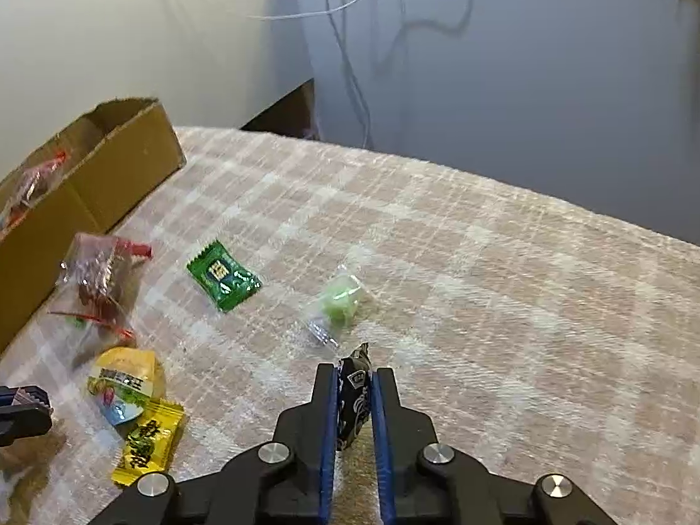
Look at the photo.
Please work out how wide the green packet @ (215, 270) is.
2.3 centimeters wide.

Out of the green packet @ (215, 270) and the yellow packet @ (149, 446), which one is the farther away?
I'd go with the green packet.

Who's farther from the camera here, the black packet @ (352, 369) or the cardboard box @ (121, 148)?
The cardboard box, it's more distant.

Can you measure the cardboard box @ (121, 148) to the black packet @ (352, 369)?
Close to 24.8 centimeters.

